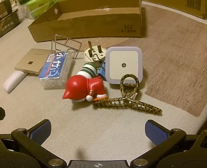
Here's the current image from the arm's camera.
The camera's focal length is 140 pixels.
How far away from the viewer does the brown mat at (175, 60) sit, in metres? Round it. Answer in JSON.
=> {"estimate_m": 0.28}
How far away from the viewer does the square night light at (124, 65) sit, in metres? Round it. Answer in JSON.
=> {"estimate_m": 0.24}
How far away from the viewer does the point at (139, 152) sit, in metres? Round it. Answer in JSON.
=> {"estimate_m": 0.18}
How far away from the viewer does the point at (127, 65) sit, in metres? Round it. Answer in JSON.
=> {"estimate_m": 0.24}
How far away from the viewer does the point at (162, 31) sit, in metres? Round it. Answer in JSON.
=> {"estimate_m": 0.35}
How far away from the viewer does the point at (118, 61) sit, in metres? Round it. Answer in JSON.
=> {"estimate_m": 0.24}
